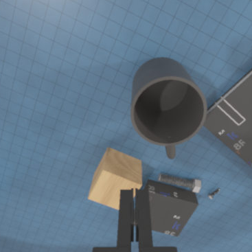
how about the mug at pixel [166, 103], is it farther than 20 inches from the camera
No
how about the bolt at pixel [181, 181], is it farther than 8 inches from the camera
Yes
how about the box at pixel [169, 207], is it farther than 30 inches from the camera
No
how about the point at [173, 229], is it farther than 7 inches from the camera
Yes
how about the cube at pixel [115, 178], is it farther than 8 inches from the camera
Yes
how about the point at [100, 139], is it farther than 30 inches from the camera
No
